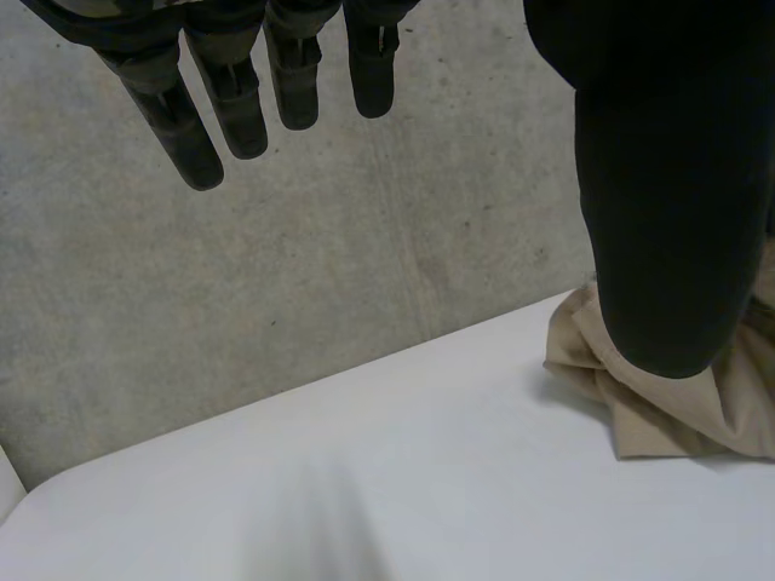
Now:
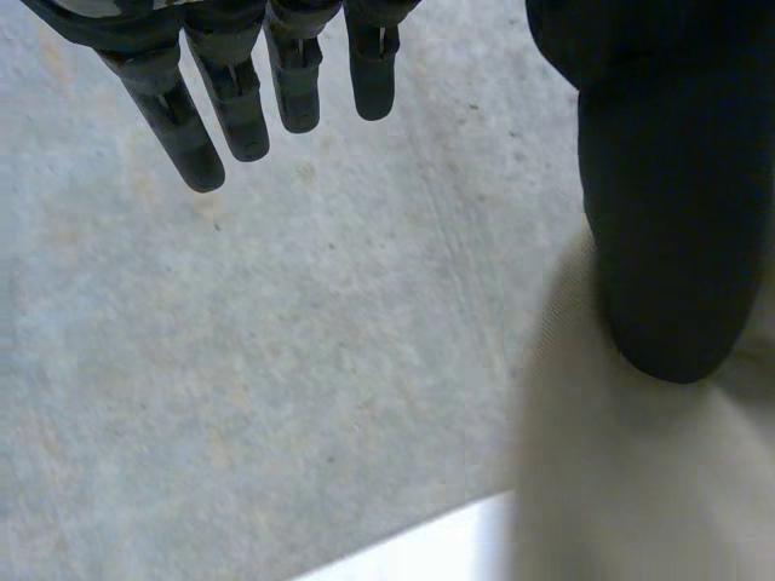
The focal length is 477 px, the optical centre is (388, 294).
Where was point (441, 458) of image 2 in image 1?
[359, 325]
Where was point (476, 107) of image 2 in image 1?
[411, 30]
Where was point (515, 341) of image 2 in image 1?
[424, 239]
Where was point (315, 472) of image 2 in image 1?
[261, 332]
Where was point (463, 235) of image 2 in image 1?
[389, 148]
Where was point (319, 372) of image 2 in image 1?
[265, 255]
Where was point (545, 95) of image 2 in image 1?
[473, 23]
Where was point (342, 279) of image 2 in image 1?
[285, 179]
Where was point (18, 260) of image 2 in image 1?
out of view
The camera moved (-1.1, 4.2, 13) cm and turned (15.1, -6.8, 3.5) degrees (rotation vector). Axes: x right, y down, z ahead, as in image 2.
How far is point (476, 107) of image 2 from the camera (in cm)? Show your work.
In image 1: (411, 30)
Lens distortion: small
With the camera's turn undone = (411, 30) rotated by (-15.1, 6.8, -3.5) degrees = (452, 172)
Disparity in y = 172 - 107 = 65 px
Pixels from centre = 172 - 294 = -122 px
Depth = (focal length × move down - pixels from centre × move ahead) / disparity = (477 × 4.2 - (-122) × 13) / 65 = (2003.4 - (-1586)) / 65 = 3589.4 / 65 = 55.2 cm
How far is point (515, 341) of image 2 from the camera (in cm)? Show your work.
In image 1: (424, 239)
Lens distortion: small
With the camera's turn undone = (424, 239) rotated by (-15.1, 6.8, -3.5) degrees = (483, 362)
Disparity in x = 483 - 515 = -32 px
Pixels from centre = 483 - 388 = 95 px
Depth = (focal length × move right - pixels from centre × move ahead) / disparity = (477 × (-1.1) - 95 × 13) / (-32) = (-524.7 - 1235) / (-32) = -1759.7 / (-32) = 55.0 cm
